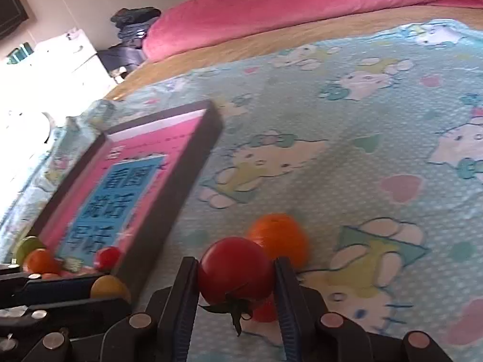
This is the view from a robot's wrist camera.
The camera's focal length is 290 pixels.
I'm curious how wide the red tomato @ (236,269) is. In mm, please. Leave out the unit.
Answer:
29
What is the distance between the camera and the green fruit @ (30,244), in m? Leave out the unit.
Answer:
0.288
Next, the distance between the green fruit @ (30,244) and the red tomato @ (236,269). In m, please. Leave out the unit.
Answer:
0.314
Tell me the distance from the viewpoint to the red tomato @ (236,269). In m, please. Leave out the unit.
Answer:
0.105
